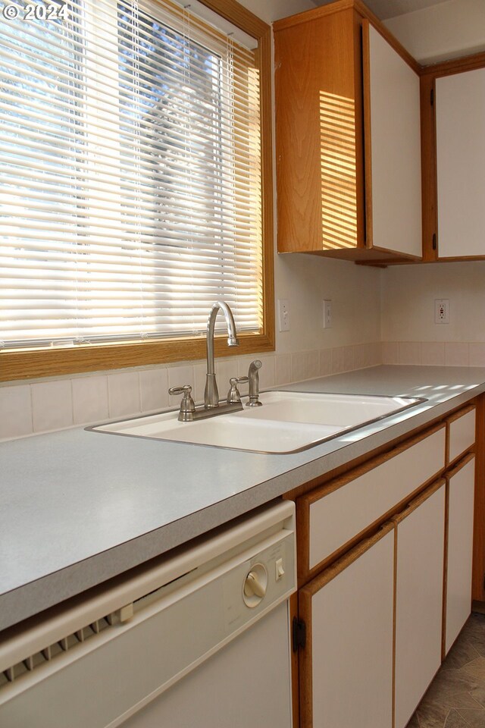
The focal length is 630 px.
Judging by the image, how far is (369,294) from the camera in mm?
3107

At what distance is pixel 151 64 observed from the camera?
1.80 metres

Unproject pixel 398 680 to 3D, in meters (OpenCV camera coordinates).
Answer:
(0.40, 0.80, 1.60)

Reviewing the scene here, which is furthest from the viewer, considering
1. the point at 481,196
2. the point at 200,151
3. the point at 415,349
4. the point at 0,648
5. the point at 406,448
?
the point at 415,349

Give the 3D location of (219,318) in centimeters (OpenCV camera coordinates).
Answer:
(-8, -15, 207)

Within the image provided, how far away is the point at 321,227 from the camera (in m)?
2.20

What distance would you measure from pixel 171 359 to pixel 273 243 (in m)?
0.70

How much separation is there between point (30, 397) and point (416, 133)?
2012 mm

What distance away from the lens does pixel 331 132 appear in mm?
2156

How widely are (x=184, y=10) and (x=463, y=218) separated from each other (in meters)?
1.45

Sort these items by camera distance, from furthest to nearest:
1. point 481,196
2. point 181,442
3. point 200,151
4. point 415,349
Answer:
point 415,349
point 481,196
point 200,151
point 181,442

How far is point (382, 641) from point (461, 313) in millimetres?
1909

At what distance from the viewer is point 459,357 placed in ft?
9.90

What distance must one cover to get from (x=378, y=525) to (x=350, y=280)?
5.35 ft

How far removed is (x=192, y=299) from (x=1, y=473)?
0.98 metres

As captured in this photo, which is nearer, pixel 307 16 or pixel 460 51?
pixel 307 16

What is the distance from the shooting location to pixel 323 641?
1.22 meters

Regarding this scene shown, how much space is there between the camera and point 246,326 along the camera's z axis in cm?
219

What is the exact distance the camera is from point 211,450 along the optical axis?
1.23m

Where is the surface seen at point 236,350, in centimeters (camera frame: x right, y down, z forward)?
(-2, -4, 210)

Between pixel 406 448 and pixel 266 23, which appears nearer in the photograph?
pixel 406 448

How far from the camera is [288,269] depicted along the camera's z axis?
2396 millimetres

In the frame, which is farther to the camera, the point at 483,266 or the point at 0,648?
the point at 483,266
